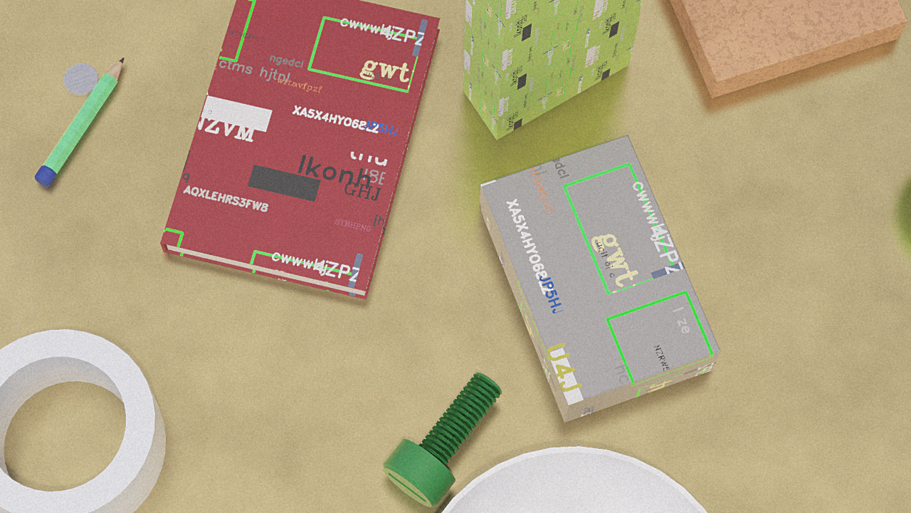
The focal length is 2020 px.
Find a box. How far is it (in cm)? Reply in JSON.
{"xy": [598, 278], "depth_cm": 114.4}
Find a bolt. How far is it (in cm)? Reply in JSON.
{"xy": [441, 443], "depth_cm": 112.2}
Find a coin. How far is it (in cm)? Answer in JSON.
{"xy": [80, 79], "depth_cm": 122.2}
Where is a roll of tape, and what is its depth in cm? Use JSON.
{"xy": [104, 370], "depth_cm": 111.2}
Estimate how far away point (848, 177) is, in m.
1.207
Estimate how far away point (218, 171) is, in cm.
118.7
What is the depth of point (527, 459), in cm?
108.6
